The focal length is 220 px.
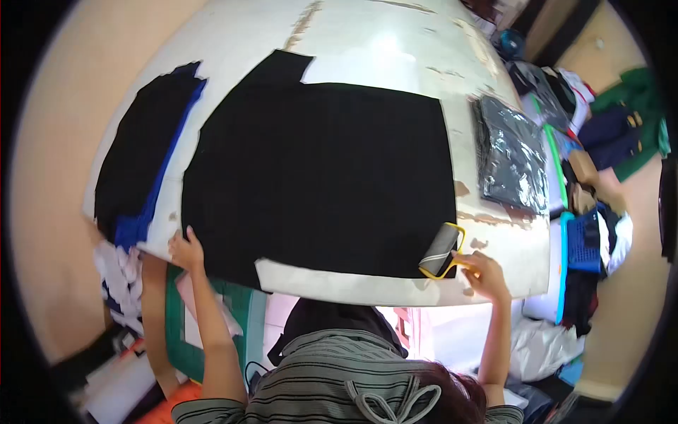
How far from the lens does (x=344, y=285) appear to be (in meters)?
0.431

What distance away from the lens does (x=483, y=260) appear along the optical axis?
32.8 cm

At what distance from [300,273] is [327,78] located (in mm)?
540

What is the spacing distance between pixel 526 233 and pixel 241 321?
106.4 centimetres

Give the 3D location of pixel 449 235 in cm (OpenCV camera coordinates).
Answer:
(20.8, 5.4, 39.5)

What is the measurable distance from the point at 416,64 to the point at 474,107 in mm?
259

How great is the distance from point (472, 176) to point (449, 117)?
0.194 metres

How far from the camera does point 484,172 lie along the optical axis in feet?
1.596

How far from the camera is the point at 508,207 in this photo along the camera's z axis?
1.622 ft

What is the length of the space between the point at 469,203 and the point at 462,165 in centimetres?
10.4

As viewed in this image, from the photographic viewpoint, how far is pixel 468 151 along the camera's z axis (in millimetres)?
527

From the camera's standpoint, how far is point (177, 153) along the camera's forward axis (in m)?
0.494

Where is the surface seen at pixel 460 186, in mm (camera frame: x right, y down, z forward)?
(299, -55, 502)

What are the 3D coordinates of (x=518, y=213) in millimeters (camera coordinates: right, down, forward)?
(517, 16, 495)

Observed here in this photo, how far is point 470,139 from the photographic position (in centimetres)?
53.5

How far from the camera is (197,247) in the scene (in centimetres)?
41.0

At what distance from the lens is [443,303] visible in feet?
1.431
